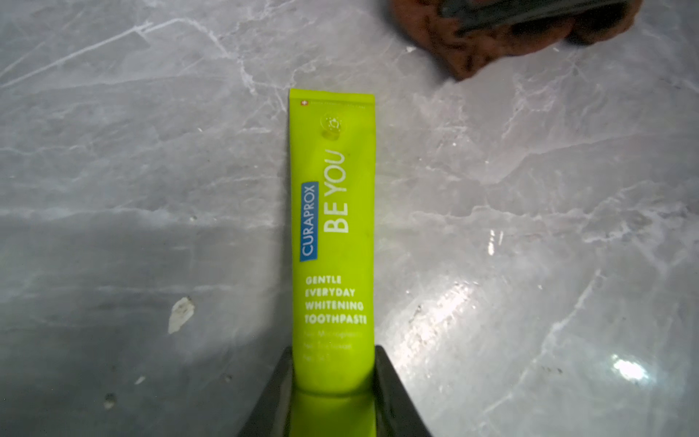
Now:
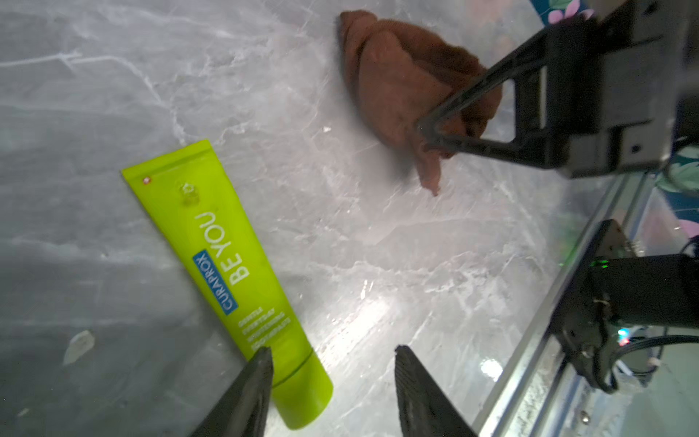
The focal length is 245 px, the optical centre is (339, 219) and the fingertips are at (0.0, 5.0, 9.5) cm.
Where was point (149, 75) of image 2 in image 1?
[213, 29]
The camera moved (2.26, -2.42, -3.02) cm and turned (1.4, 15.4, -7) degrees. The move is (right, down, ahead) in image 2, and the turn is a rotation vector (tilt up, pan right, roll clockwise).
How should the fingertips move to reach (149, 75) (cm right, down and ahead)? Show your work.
Same point in image 1: (213, 29)
Lens distortion: small
Corrected for the turn = (213, 29) rotated by (-1.4, -15.4, 7) degrees = (149, -16)
Shift in y = -16 - 75 = -91 px
Pixels from centre = -16 - 219 = -235 px
Depth = (focal length * move down - pixels from centre * move ahead) / shift = (245 * (-2.42) - (-235) * (-3.02)) / (-91) = (-592.9 - 709.7) / (-91) = -1302.6 / (-91) = 14.3 cm
Right of the camera: about -11.1 cm
Down from the camera: about -7.9 cm
From the fingertips = (right, down, depth) - fingertips = (-11.1, -7.9, 14.3) - (0.0, 5.0, 9.5) = (-11.1, -12.9, 4.8) cm
Would closing now pinch that exact spot? no
